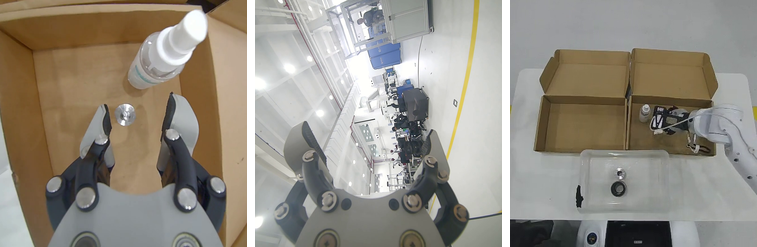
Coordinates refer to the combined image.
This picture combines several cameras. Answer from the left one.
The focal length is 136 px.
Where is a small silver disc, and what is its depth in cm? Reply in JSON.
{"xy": [125, 114], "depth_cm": 19.9}
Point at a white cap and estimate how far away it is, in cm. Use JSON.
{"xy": [161, 60], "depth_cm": 9.2}
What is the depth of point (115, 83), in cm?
19.6
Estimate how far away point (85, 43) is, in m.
0.18
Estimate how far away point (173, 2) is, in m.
0.14
